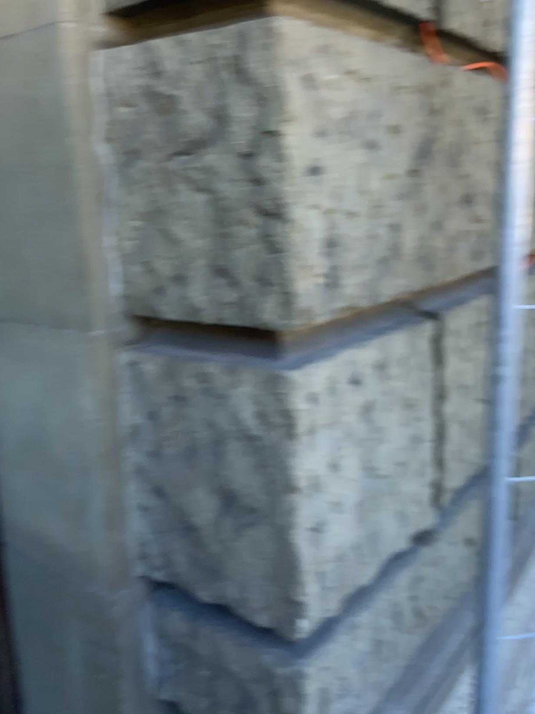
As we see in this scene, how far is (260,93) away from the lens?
3.25 ft

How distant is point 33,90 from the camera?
1209mm

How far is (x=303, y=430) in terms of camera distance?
112 cm

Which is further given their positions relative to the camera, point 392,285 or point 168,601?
point 168,601

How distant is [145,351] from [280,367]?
0.30m

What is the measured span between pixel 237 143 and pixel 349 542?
0.70m

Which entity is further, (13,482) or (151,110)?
(13,482)

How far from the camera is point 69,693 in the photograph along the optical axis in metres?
1.54

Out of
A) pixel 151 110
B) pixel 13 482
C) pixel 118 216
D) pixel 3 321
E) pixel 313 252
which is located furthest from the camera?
pixel 13 482

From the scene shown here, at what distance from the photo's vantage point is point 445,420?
61.7 inches

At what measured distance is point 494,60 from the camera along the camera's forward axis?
65.2 inches

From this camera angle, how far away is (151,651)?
1434 mm

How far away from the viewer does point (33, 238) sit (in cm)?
130

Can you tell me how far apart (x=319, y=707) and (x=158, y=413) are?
1.86 feet

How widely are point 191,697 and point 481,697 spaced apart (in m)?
0.58

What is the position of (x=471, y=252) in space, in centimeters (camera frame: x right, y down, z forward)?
(48, -25, 167)

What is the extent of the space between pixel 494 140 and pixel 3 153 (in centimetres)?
110

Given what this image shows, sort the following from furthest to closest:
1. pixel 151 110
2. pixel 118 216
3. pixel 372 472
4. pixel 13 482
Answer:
pixel 13 482
pixel 372 472
pixel 118 216
pixel 151 110

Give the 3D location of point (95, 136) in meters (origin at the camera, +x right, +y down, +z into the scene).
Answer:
(-0.29, -0.38, 1.20)

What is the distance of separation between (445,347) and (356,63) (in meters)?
0.65

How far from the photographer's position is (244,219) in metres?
1.06

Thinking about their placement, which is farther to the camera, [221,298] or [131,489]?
[131,489]

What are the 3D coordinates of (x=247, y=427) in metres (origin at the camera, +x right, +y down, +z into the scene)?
(-0.03, 0.11, 1.15)
